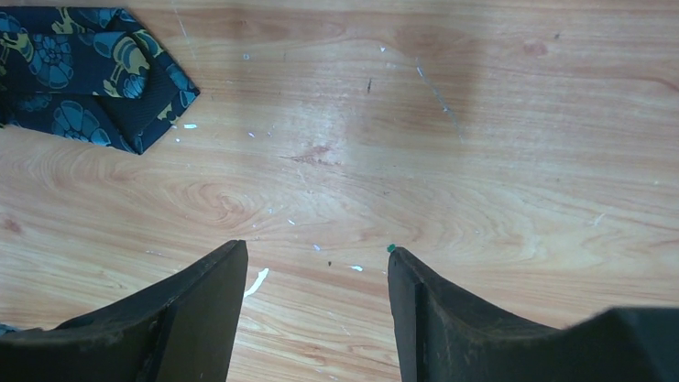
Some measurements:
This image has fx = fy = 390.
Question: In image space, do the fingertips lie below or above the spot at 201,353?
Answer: above

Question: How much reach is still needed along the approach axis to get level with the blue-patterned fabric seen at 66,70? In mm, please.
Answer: 113 millimeters

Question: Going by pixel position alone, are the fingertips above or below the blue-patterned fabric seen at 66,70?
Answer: below

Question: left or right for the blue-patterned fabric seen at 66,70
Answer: left

